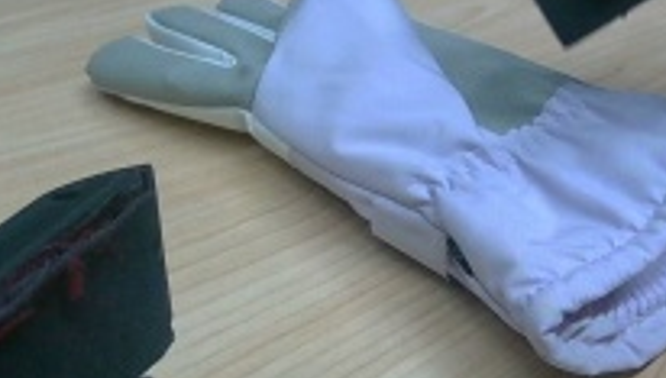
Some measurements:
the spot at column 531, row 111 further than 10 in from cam no
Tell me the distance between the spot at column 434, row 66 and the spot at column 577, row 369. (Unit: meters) About 0.104 m, straight-line.
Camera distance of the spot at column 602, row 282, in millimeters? 147 mm.
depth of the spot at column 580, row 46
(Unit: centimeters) The depth is 31.7 cm.
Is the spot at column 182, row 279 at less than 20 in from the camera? yes
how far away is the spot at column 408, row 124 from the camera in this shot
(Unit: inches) 7.7 in.
